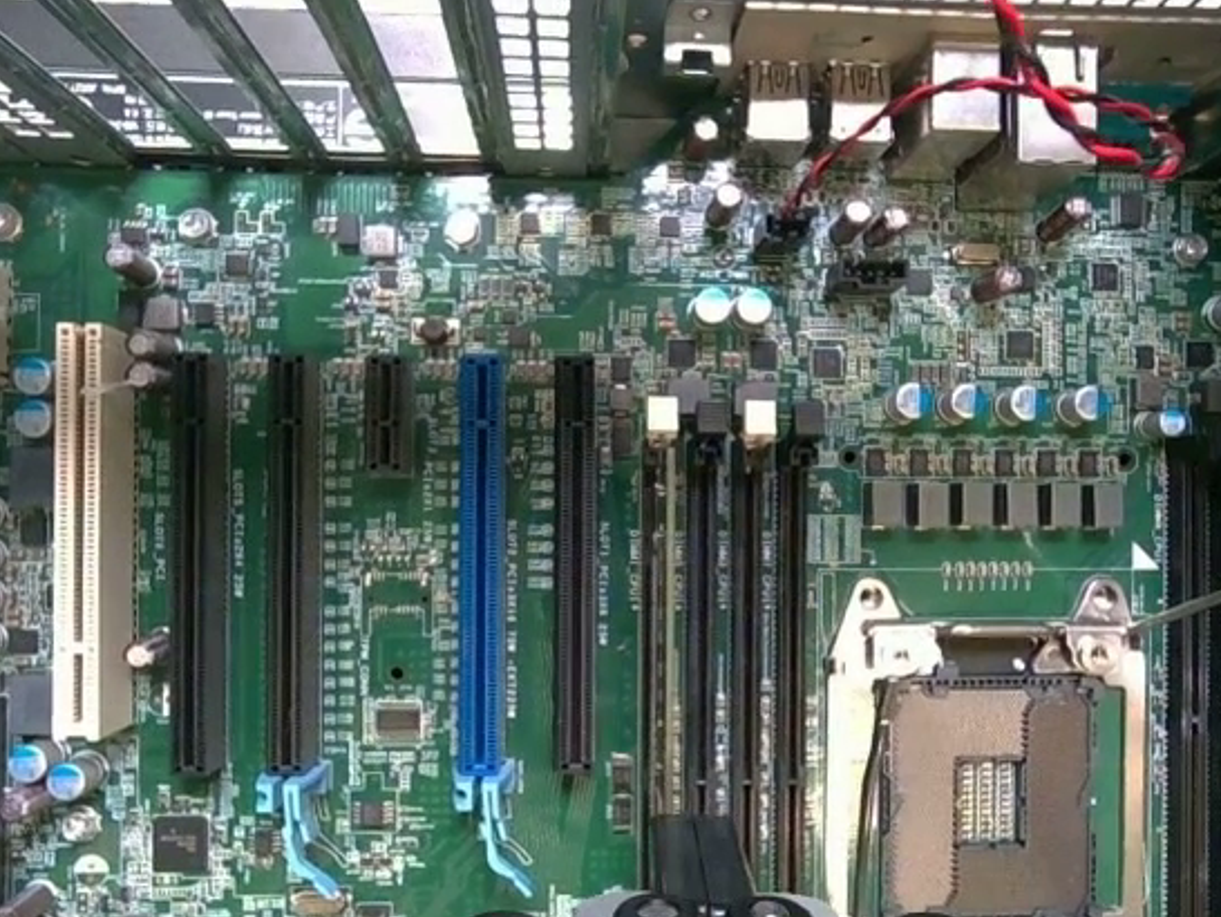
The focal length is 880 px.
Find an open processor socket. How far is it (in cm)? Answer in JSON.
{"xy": [989, 792], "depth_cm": 20.4}
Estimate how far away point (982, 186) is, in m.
0.198
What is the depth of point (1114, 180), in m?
0.208
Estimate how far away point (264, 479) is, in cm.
19.6
